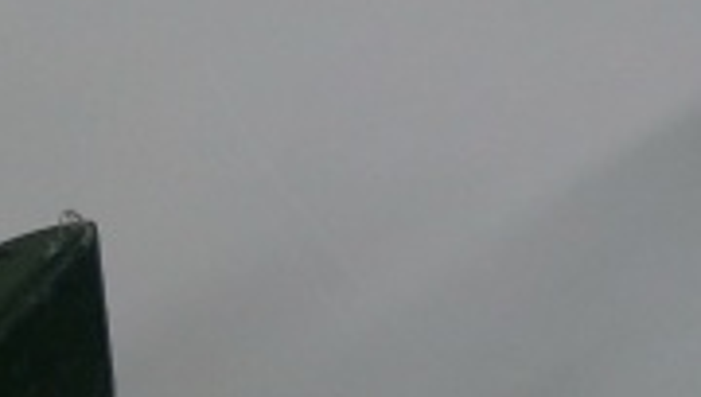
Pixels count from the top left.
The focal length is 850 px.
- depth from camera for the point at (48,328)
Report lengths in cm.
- 8.2 cm.
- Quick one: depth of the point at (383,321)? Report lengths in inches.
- 8.0 in.
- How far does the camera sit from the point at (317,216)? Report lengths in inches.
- 9.0 in.
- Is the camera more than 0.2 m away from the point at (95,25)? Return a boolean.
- True
